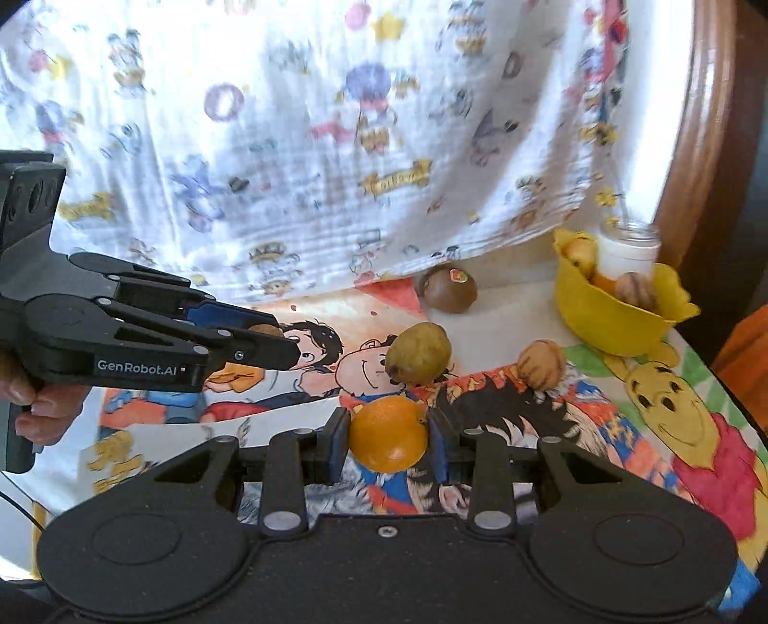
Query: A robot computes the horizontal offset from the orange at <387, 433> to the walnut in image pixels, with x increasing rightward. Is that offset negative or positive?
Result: positive
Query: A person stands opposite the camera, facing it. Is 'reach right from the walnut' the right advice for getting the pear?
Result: yes
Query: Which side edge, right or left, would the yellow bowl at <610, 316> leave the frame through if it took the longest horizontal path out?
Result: left
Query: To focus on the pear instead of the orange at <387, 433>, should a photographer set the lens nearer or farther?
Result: farther
